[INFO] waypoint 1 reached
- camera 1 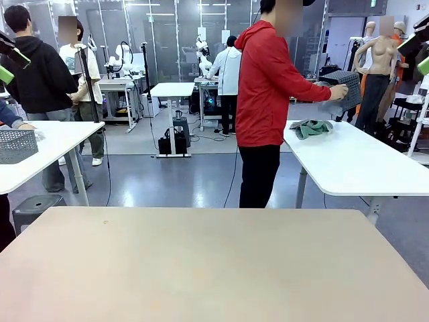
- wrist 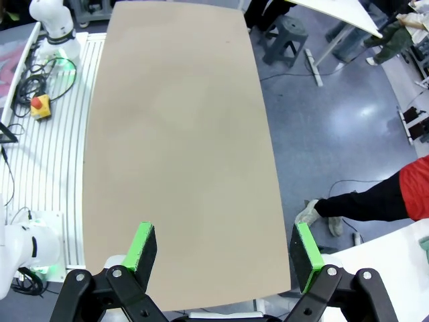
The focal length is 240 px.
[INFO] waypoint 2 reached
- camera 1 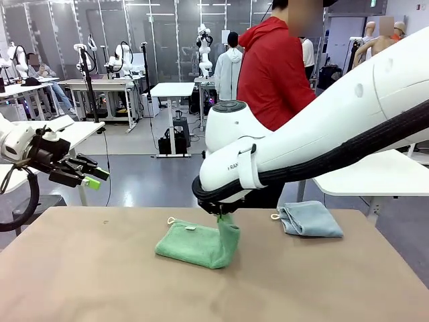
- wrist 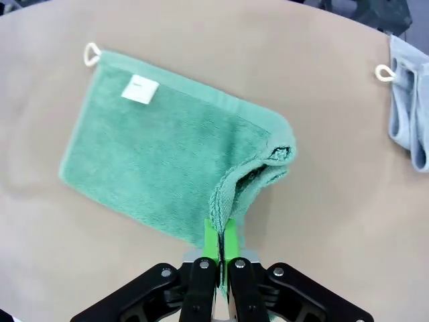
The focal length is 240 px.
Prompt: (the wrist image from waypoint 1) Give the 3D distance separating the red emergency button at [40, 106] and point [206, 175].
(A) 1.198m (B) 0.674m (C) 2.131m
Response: B

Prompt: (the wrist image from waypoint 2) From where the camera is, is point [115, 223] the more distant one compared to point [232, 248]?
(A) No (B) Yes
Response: B

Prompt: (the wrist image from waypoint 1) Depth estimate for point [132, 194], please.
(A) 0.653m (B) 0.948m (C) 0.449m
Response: A

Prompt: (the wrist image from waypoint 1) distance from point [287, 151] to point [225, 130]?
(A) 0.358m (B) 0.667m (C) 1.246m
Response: C

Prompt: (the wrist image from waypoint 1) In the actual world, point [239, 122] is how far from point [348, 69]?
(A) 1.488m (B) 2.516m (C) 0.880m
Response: B

